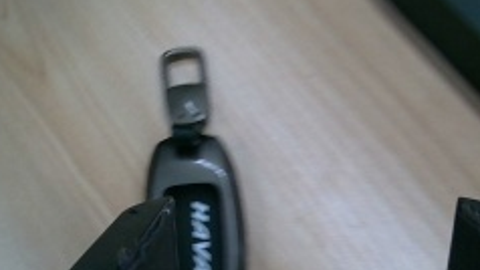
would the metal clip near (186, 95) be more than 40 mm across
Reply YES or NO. NO
